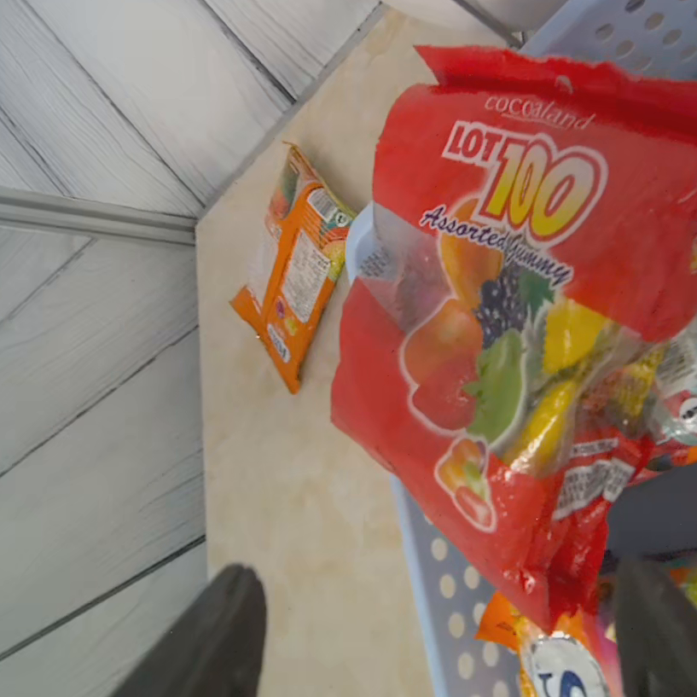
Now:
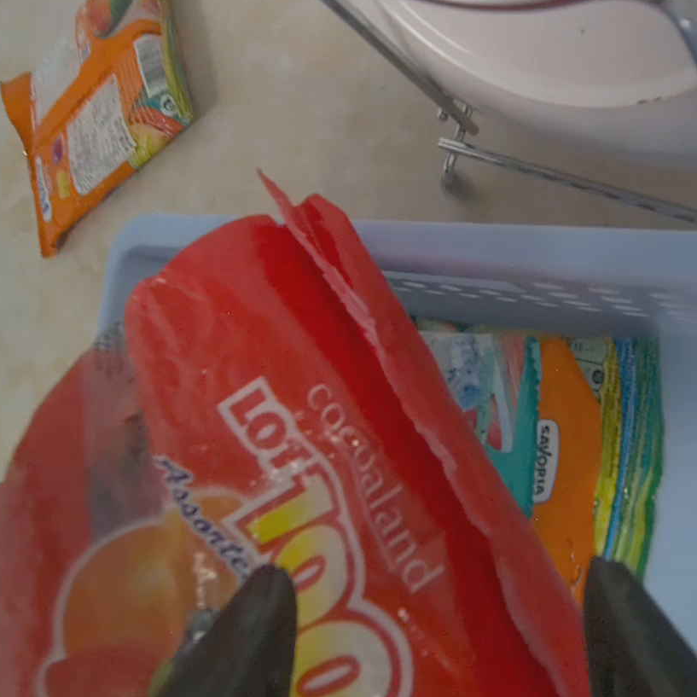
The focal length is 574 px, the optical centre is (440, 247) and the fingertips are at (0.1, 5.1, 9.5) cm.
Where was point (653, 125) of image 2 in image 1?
out of view
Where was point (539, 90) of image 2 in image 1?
out of view
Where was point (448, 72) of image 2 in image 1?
out of view
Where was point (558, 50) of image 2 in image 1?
out of view
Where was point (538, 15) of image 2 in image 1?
out of view
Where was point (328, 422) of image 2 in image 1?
[502, 108]
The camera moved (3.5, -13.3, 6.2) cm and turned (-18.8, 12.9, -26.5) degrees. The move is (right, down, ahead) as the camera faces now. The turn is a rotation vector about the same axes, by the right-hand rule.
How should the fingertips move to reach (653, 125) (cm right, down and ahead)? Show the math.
Match in image 1: out of view, so can't triangulate
Depth ≈ 12.3 cm
Right of the camera ≈ 4.6 cm
Down from the camera ≈ -2.4 cm
Offset = (right, down, depth) - fingertips = (4.6, -2.4, 12.3) - (0.1, 5.1, 9.5) = (4.5, -7.5, 2.8) cm
Between the fingers? no
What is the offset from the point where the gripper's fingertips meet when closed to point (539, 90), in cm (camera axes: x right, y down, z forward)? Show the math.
Match in image 1: out of view, so can't triangulate
Depth ≈ 13.1 cm
Right of the camera ≈ 2.3 cm
Down from the camera ≈ -3.3 cm
Offset = (right, down, depth) - fingertips = (2.3, -3.3, 13.1) - (0.1, 5.1, 9.5) = (2.2, -8.4, 3.6) cm
Between the fingers? no
